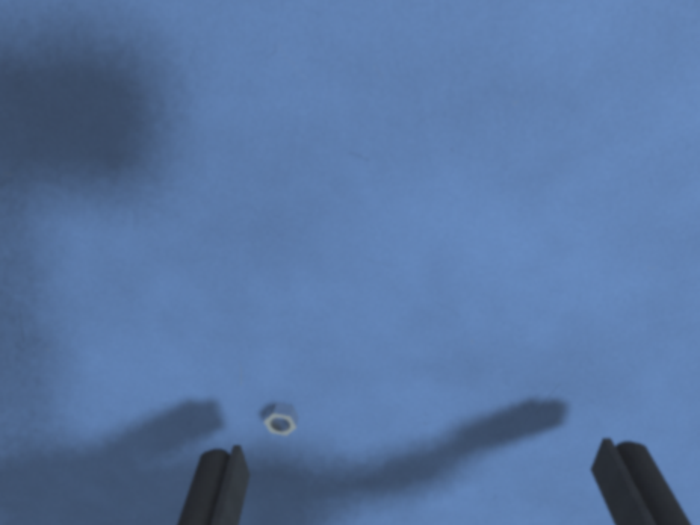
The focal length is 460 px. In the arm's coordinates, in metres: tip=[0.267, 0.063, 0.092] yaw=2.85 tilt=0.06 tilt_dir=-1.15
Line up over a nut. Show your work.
Nut: at (278, 422)
Where the gripper would land: (414, 399)
Error right in the picture ≈ -0.046 m
Error up in the picture ≈ -0.010 m
Picture right, in the arm's axes = (cos(yaw), sin(yaw)) = (cos(2.85), sin(2.85)) = (-0.958, 0.287)
Picture up, in the arm's axes = (-sin(yaw), cos(yaw)) = (-0.287, -0.958)
Move = error right × picture right + error up × picture up = -0.046 × (-0.958, 0.287) + (-0.010) × (-0.287, -0.958) = (0.047, -0.004) m
Goal = tip + move = (0.267, 0.063) + (0.047, -0.004) = (0.314, 0.059) m
Distance to move = √(0.047² + (-0.004)²) = 0.047 m
Already lined up (within 0.02 m)? 0.047 ≥ 0.02, so no
